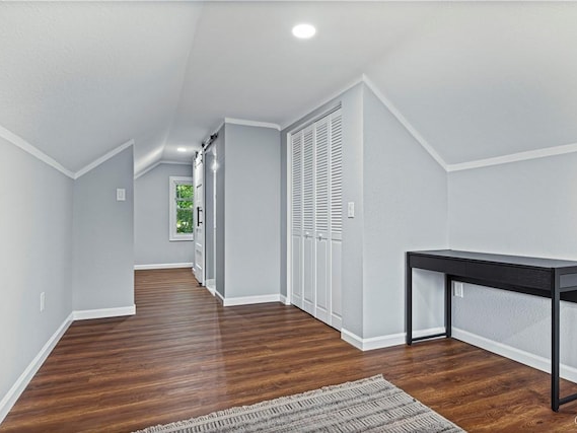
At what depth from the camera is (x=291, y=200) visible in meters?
4.47

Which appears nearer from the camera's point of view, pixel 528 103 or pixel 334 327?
pixel 528 103

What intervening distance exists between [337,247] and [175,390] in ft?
6.03

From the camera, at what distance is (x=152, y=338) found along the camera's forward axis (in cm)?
331

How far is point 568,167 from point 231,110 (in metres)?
3.04

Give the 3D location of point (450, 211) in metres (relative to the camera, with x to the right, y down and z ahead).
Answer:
(1.43, -0.04, 3.29)

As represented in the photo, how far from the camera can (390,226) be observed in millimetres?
3076

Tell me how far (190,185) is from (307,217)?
4.94 metres

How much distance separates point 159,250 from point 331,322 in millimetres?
5413

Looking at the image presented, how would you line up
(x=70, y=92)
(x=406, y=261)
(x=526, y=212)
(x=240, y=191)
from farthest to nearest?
(x=240, y=191) → (x=406, y=261) → (x=526, y=212) → (x=70, y=92)

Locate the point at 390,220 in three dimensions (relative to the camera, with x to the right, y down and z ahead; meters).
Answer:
(0.84, 0.03, 3.07)

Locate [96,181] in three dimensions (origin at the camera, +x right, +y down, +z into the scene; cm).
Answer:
(-203, -38, 398)

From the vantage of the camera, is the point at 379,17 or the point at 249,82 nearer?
the point at 379,17

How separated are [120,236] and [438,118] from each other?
3.36 m

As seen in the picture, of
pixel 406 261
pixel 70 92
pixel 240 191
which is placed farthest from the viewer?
pixel 240 191

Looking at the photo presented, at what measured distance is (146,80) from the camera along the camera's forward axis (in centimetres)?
265

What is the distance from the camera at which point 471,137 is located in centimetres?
283

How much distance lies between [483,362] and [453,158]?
1.61 meters

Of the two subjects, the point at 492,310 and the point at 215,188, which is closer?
the point at 492,310

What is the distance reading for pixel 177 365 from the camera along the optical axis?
8.78ft

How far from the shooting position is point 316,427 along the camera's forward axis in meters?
1.87

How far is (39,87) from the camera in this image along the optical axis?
1709 millimetres

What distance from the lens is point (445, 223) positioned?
3309 mm
